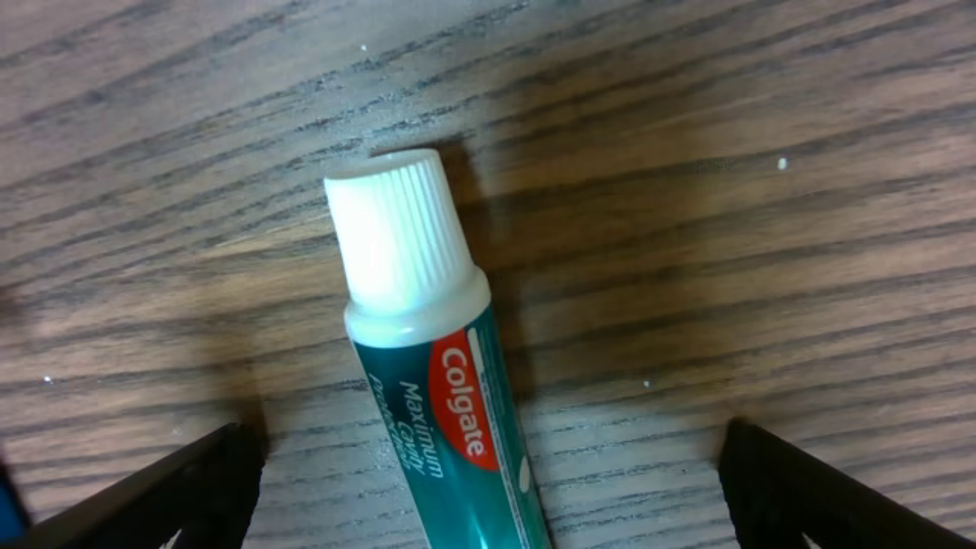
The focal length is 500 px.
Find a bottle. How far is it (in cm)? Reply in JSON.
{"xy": [421, 330], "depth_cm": 6.5}
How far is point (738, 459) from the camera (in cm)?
8.9
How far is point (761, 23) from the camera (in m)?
0.07
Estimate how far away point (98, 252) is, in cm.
8.5
